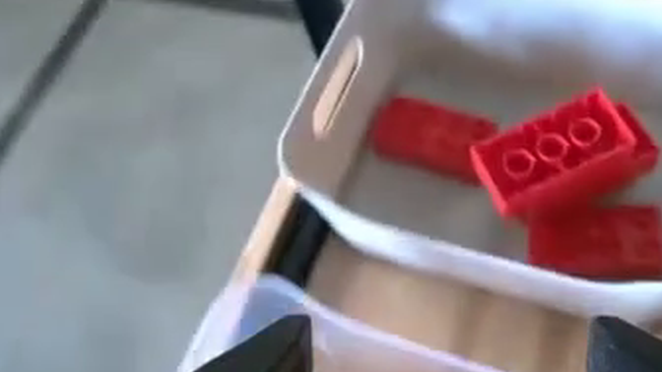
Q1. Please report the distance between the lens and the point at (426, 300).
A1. The camera is 32 centimetres from the point at (426, 300).

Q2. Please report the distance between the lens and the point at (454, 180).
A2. The camera is 34 centimetres from the point at (454, 180).

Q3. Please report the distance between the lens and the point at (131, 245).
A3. The camera is 150 centimetres from the point at (131, 245).

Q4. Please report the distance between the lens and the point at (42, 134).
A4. The camera is 175 centimetres from the point at (42, 134).

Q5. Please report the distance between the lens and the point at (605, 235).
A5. The camera is 29 centimetres from the point at (605, 235).

